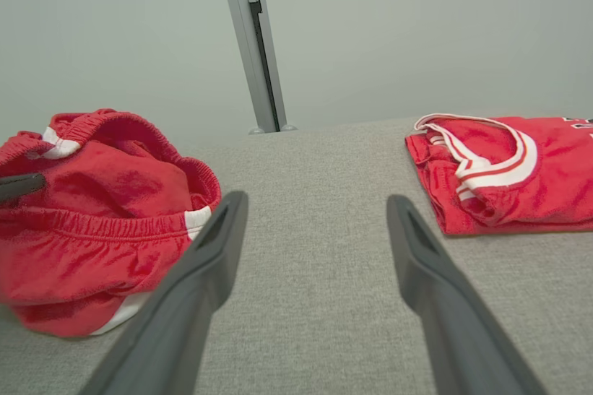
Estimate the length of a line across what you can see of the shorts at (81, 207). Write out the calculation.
Real size: about 15.0 cm
Edge pixels: (8, 306), (147, 121)
Size in pixels = sqrt((147 - 8)^2 + (306 - 121)^2) = 231 px
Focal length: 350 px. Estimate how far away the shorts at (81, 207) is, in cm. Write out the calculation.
Depth = focal length * real size / size in pixels = 350 * 15.0 / 231 = 22.7 cm
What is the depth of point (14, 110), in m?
0.736
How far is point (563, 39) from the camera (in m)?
0.643
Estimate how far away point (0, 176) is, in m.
0.210
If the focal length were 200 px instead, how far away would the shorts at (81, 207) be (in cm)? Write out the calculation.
Depth = focal length * real size / size in pixels = 200 * 15.0 / 231 = 13.0 cm
